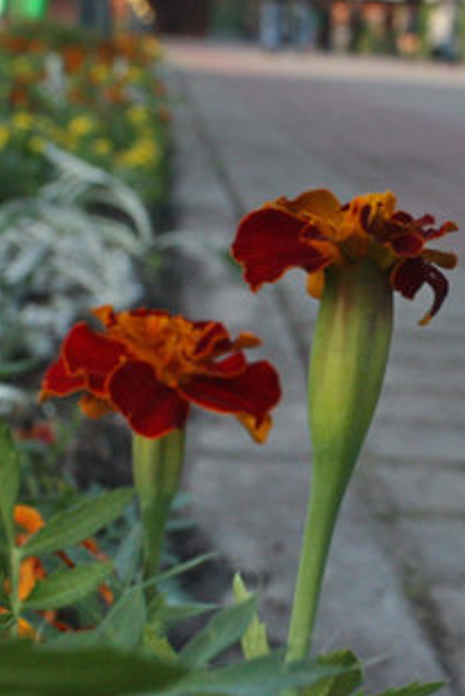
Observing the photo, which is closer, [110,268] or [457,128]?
[110,268]

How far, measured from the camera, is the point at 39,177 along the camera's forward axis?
12.0ft

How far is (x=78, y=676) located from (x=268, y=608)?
1.34 m

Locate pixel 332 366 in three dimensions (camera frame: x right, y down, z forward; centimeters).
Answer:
(4, 1, 56)

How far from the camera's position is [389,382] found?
9.26ft

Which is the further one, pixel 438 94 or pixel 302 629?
pixel 438 94

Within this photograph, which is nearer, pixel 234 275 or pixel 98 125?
pixel 234 275

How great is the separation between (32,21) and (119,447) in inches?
217

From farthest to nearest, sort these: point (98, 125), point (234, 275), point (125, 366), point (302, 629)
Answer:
point (98, 125), point (234, 275), point (125, 366), point (302, 629)

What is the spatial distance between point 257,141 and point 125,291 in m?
4.51

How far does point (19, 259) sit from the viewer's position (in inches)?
105

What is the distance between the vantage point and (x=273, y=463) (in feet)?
7.30

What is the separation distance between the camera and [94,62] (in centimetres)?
607

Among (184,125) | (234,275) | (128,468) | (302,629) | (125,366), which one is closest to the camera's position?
(302,629)

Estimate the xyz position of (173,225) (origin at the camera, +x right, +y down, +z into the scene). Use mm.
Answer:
(-169, -350, 4129)

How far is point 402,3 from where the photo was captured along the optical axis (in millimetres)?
26913

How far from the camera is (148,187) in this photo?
13.2 ft

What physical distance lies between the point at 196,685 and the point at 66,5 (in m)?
29.4

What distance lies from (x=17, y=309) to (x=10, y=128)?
3.72 feet

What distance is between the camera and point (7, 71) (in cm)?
485

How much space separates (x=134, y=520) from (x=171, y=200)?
3.58 meters

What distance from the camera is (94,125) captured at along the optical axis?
441 cm

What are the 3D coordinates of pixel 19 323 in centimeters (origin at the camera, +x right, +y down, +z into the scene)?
(-34, -4, 232)
